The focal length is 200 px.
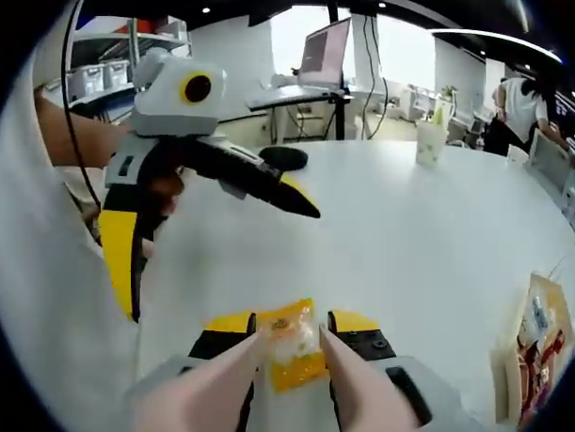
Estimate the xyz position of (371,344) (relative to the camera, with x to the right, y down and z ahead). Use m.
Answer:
(0.036, 0.056, 0.068)

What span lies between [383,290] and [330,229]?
0.310 ft

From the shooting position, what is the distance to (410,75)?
302.5 cm

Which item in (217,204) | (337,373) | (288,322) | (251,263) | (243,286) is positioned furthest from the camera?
(217,204)

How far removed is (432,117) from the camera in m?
2.581

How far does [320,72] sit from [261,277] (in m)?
0.631

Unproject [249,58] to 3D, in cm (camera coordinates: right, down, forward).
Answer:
(-75.7, -308.6, 296.7)

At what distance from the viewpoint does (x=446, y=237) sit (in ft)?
0.634

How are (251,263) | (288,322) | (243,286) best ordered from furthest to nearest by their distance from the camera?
(251,263) > (243,286) > (288,322)

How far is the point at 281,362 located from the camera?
110mm

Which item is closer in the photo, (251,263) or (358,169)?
(251,263)

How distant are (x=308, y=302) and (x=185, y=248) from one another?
0.163 m

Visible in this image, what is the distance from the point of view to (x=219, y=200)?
0.296 m

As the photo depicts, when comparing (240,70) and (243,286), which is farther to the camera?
(240,70)

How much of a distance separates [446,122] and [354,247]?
366.2 centimetres

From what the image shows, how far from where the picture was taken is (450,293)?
0.140m

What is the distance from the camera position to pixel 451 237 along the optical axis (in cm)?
19.1

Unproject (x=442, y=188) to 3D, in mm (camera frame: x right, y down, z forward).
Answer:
(273, -50, 272)

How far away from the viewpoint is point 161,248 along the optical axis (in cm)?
22.8

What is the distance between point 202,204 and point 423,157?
0.422 m

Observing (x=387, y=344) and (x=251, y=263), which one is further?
(x=251, y=263)

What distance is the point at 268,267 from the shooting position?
7.69 inches

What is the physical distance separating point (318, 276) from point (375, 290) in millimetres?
56
